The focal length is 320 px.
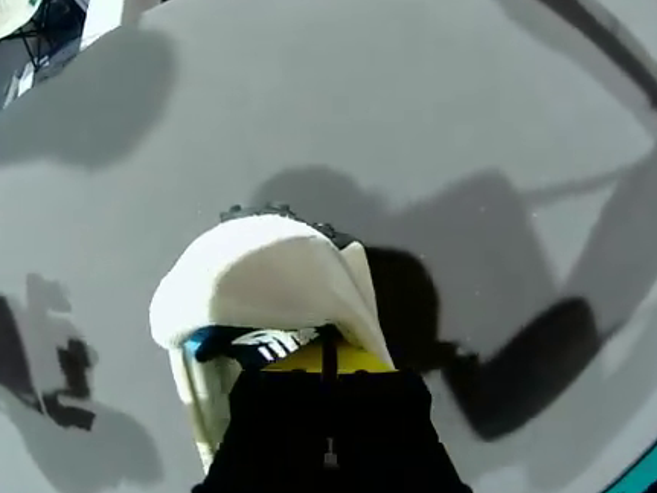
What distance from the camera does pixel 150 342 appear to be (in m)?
0.190

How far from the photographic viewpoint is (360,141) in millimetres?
194

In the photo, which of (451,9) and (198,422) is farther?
(451,9)

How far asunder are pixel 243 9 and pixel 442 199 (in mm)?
214

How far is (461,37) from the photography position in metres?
0.197

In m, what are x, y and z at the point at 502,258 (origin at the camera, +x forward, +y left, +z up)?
(0.188, -0.112, -0.010)

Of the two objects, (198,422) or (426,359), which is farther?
(426,359)

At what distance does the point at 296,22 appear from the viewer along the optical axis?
0.201m

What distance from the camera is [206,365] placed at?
0.370ft

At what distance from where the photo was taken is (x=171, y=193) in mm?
195

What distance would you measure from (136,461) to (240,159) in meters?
0.255

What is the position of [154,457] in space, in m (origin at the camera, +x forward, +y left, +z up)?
(0.185, 0.136, -0.167)

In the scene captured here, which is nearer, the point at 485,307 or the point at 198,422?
the point at 198,422

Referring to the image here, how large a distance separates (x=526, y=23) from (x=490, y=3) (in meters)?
0.039

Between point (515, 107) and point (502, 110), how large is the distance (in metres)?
0.014

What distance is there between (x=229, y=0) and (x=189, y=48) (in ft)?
0.185

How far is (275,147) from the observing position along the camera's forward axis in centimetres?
19.5

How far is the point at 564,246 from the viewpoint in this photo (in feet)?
0.614

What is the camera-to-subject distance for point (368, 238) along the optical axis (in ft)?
0.627

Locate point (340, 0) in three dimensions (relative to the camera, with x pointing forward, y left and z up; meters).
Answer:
(0.201, -0.008, 0.192)

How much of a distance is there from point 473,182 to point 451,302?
0.078m
